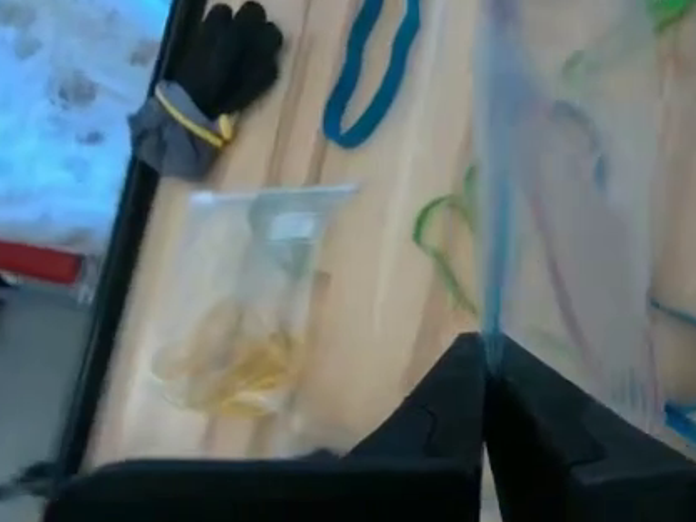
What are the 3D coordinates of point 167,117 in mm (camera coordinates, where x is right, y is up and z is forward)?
(-135, 110, 437)

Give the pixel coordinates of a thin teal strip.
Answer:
(489, 307)

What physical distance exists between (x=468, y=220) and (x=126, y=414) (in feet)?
1.117

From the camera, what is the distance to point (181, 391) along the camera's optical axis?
1.410ft

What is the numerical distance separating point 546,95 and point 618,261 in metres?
0.099

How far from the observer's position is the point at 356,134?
35.7 cm

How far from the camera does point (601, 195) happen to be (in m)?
0.243

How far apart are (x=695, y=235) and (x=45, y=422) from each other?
2.570m

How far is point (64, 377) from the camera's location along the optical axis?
228.9 cm

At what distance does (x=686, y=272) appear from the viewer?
215 millimetres

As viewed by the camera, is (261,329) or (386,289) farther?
(261,329)

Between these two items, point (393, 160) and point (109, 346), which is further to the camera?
point (109, 346)

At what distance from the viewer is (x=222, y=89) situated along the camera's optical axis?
43.1 cm

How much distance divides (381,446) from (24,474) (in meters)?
2.697

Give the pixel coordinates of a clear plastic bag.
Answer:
(569,184)

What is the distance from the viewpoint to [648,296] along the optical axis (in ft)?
0.734

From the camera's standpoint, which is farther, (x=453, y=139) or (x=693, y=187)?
(x=453, y=139)

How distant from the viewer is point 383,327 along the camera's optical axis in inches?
12.49

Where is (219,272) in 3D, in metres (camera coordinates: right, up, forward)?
(-0.096, -0.009, 0.429)
